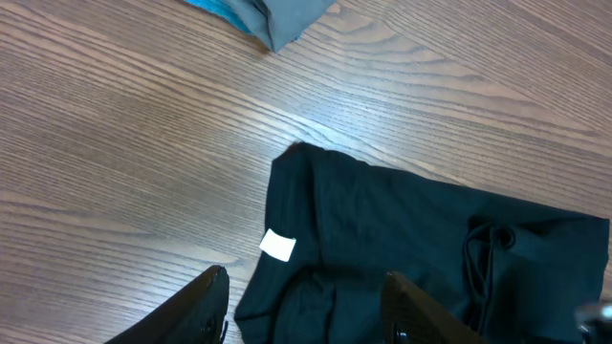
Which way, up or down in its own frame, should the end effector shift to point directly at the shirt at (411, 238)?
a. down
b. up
a.
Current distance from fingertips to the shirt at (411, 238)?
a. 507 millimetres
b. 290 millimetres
b.
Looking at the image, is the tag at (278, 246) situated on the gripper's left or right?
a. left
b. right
a.
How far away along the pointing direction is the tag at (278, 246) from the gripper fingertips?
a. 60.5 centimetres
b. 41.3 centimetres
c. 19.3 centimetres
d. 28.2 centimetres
c.
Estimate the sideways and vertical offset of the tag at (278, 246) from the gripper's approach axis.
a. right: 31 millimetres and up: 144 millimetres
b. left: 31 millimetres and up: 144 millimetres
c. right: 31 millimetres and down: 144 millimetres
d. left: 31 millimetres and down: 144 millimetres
d.
